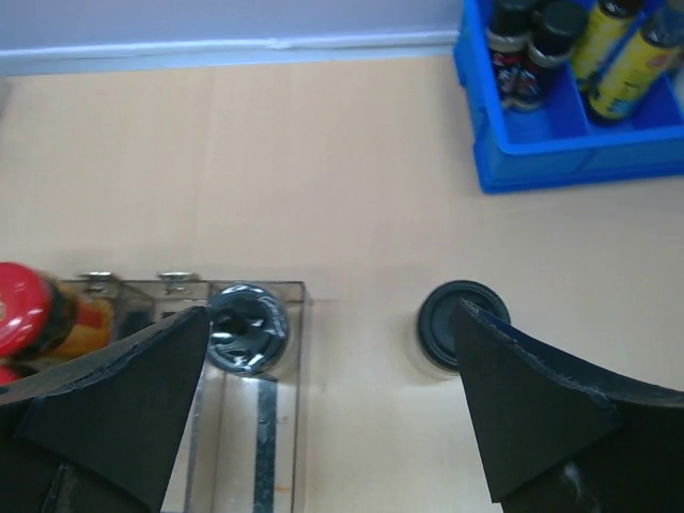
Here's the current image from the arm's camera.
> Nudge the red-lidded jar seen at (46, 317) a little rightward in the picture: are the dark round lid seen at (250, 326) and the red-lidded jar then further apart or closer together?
Closer together.
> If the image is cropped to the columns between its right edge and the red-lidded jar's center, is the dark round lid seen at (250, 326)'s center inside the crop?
Yes.
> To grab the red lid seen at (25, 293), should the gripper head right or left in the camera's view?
Left.
